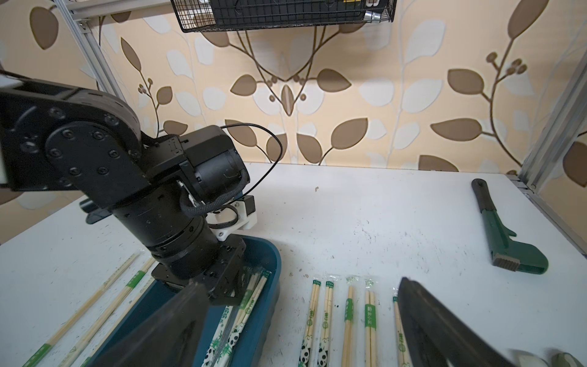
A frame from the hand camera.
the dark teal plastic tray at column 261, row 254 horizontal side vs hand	left
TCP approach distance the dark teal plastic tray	6.9 inches
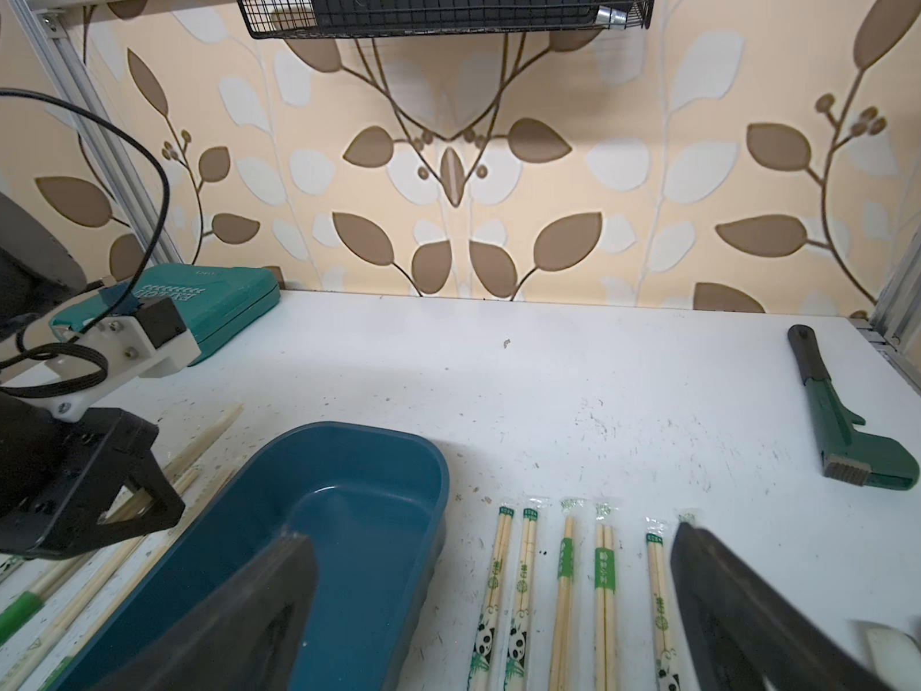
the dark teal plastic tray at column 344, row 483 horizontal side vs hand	left
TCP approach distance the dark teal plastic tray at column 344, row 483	7.7 inches
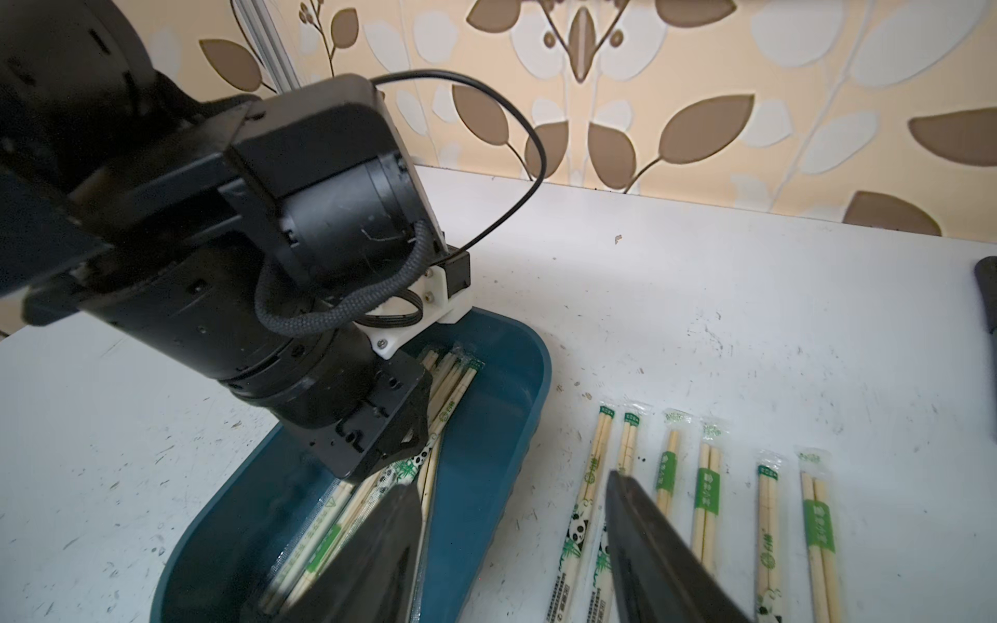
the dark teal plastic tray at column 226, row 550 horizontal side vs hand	left
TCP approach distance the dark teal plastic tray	2.7 inches
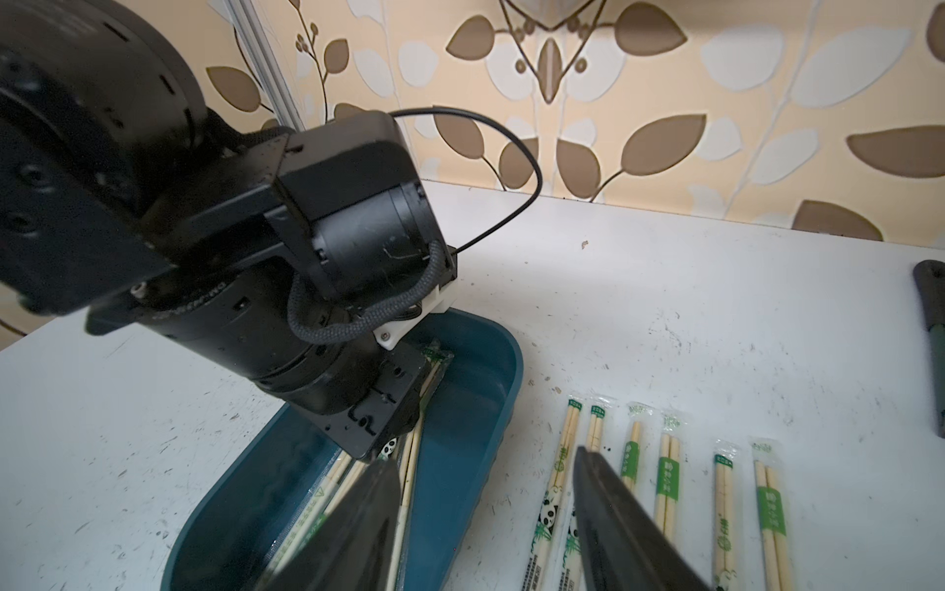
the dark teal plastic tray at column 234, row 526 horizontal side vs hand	left
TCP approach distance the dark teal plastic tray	3.0 inches
